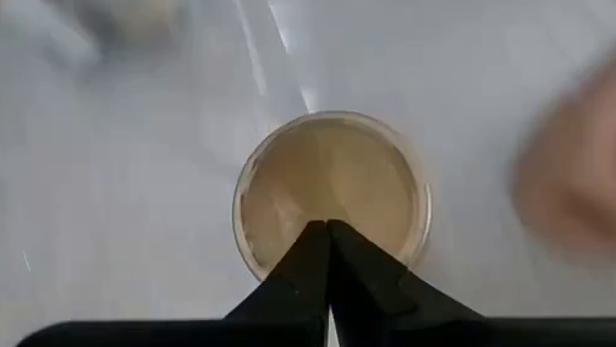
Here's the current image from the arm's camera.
- Give me the depth of the tan lid @ (330, 181). Tell me briefly.
- Maybe 0.113 metres.
- Is the spot at pixel (504, 246) less than 0.48 metres out from the lens?
- yes
- Using depth, how far is the spot at pixel (271, 312) from the tan lid @ (330, 181)? Tell me briefly.
- Approximately 0.057 metres.
- Please report the distance between the lens and the spot at pixel (500, 203). Tell me briefly.
- About 0.205 metres.
- From the camera's point of view, is the spot at pixel (271, 312) more than 0.05 metres away?
- yes
